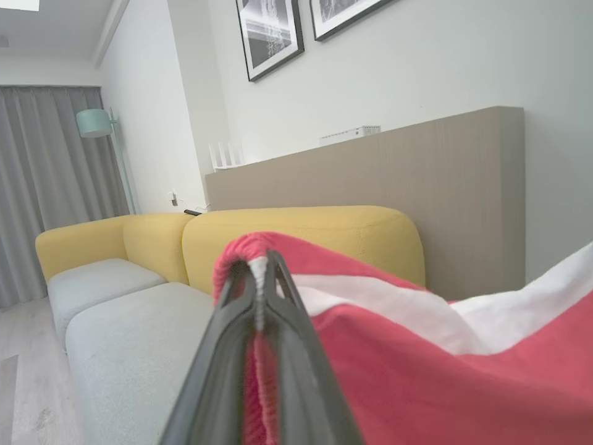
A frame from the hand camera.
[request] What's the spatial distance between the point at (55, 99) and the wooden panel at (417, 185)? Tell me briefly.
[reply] The estimated distance from the wooden panel at (417, 185) to the point at (55, 99) is 3528 mm.
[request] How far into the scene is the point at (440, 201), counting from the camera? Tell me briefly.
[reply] The estimated depth of the point at (440, 201) from the camera is 906 mm.
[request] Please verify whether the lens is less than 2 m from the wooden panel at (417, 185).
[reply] Yes.
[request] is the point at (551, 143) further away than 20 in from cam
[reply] Yes.
